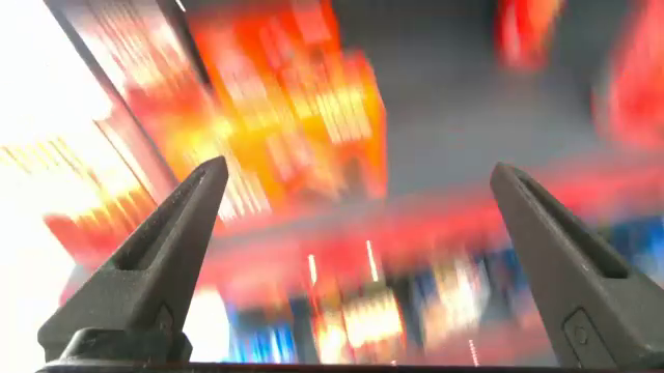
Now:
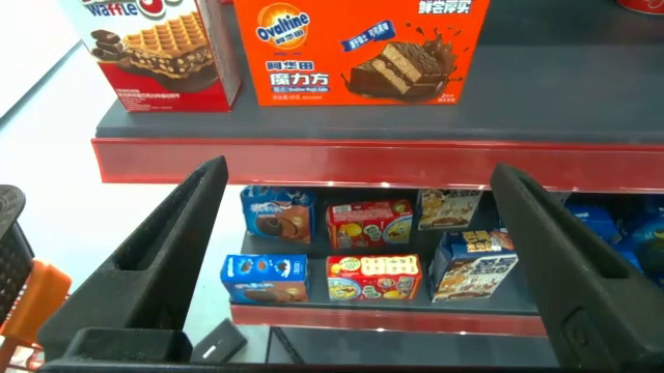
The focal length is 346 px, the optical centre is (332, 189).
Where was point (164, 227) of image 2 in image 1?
on the gripper
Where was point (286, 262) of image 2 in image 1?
[270, 333]
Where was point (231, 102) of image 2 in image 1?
hidden
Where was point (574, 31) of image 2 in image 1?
[464, 69]
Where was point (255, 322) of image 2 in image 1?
out of view
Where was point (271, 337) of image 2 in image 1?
out of view
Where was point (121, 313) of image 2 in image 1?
on the gripper
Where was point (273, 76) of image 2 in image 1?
hidden
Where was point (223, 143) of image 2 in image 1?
hidden
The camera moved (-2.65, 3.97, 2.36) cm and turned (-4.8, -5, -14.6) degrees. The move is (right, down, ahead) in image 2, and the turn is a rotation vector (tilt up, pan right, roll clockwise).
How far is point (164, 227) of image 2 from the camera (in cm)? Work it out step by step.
Match in image 1: it moves with the camera, so can't triangulate
Depth by eye ≈ 9.4 cm
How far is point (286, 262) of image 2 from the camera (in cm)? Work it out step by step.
Match in image 1: (270, 333)
Lens distortion: small
Corrected for the turn = (270, 333) rotated by (4.8, 5, 14.6) degrees = (273, 283)
Shift in y = 283 - 262 = 21 px
Pixels from centre = 283 - 189 = 94 px
Depth = (focal length × move down - pixels from centre × move ahead) / shift = (346 × 3.97 - 94 × 2.36) / 21 = (1373.62 - 221.84) / 21 = 1151.78 / 21 = 54.8 cm
